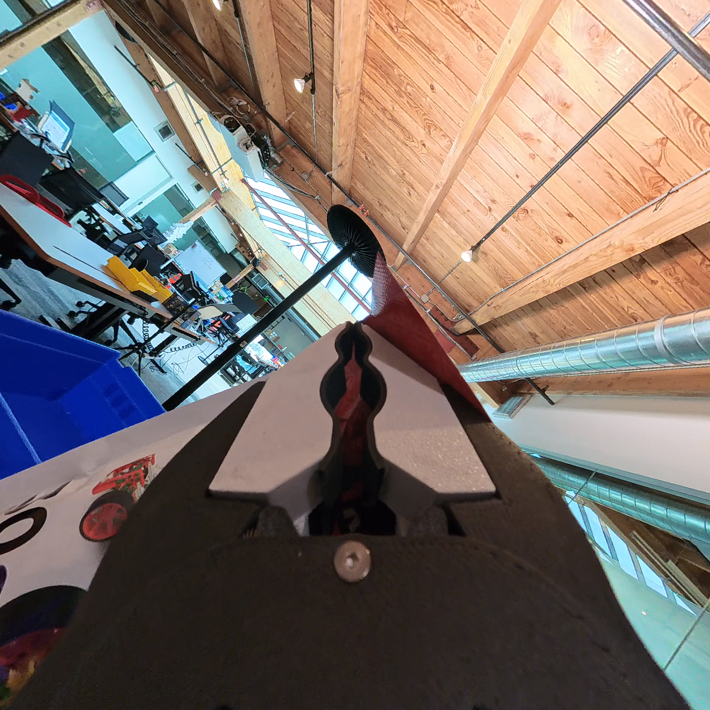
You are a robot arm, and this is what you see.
**From the camera, how far is the spot at (664, 225)? Use a full sentence.**
The depth of the spot at (664, 225) is 1.59 m.

**Estimate how far from the lens the spot at (468, 193) is. Use a full sentence.**
The distance from the camera to the spot at (468, 193) comes out to 2.75 m.

**Which of the two, the spot at (447, 205) or the spot at (6, 432), is further from the camera? Use a full sentence.**
Depth comparison of the spot at (447, 205) and the spot at (6, 432): the farther is the spot at (447, 205).

**what depth is the spot at (473, 196) at
Use a full sentence.**
Along the camera's viewing axis, the spot at (473, 196) is 2.74 m out.

**Need the closer of the spot at (700, 589) and the spot at (625, 233) to the camera. Use a full sentence.**
Comparing the spot at (700, 589) and the spot at (625, 233), the smaller distance from the camera belongs to the spot at (625, 233).

**So how far is the spot at (468, 193) from the spot at (6, 432)? Use a full sentence.**
Going straight from the spot at (468, 193) to the spot at (6, 432) covers 3.24 m.

